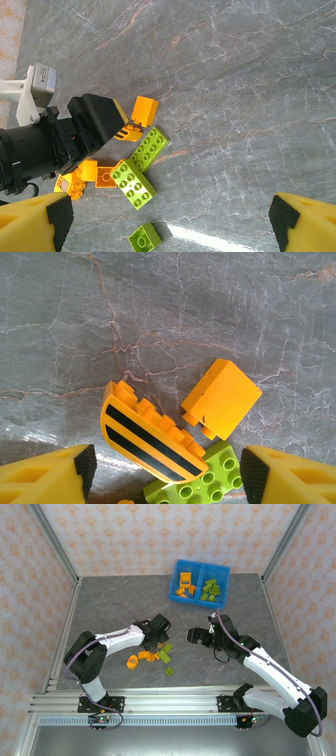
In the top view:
On the wrist cam picture, the small lime brick at (144,240) is away from where the fingers aim, vertically, by 7.1 inches down.
Projected onto the approach axis, the distance from the fingertips to the small lime brick at (144,240) comes to 4.1 inches.
The lateral shift required before the jaws line up with the small lime brick at (144,240) is 1.3 inches left.
